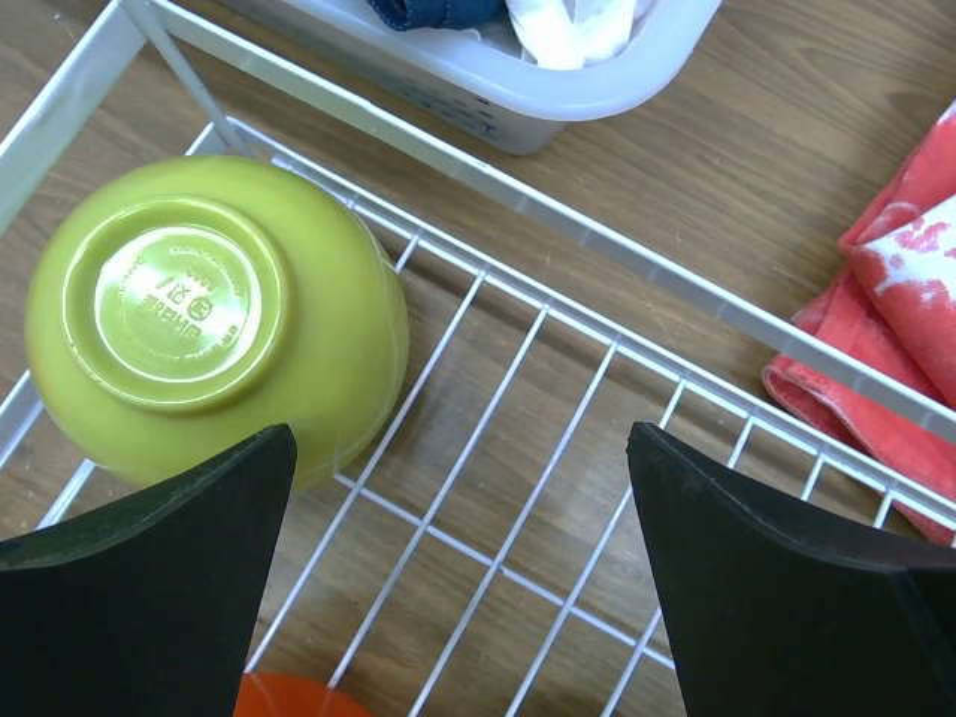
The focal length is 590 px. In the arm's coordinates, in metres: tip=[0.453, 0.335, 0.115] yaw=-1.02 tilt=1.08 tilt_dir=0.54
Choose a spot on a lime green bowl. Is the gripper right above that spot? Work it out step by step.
Lime green bowl: pixel (211, 302)
Going straight down, the gripper lands at: (462, 455)
Error right in the image ~ -0.057 m
Error up in the image ~ 0.031 m
Image right, in the arm's axes = (cos(yaw), sin(yaw)) = (cos(-1.02), sin(-1.02)) = (0.523, -0.852)
Image up, in the arm's axes = (-sin(yaw), cos(yaw)) = (0.852, 0.523)
Move = error right * image right + error up * image up = -0.057 * (0.523, -0.852) + 0.031 * (0.852, 0.523) = (-0.003, 0.065) m
Target = tip + move = (0.453, 0.335) + (-0.003, 0.065) = (0.450, 0.400) m
Length of the move = sqrt((-0.003)**2 + 0.065**2) = 0.065 m
Lined up (within 0.02 m)? 0.065 >= 0.02, so no
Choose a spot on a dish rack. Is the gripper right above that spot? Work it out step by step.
Dish rack: pixel (130, 23)
Going straight down, the gripper lands at: (462, 455)
Error right in the image ~ -0.084 m
Error up in the image ~ 0.107 m
Image right, in the arm's axes = (cos(yaw), sin(yaw)) = (cos(-1.02), sin(-1.02)) = (0.523, -0.852)
Image up, in the arm's axes = (-sin(yaw), cos(yaw)) = (0.852, 0.523)
Move = error right * image right + error up * image up = -0.084 * (0.523, -0.852) + 0.107 * (0.852, 0.523) = (0.047, 0.128) m
Target = tip + move = (0.453, 0.335) + (0.047, 0.128) = (0.500, 0.463) m
Length of the move = sqrt(0.047**2 + 0.128**2) = 0.136 m
Lined up (within 0.02 m)? 0.136 >= 0.02, so no
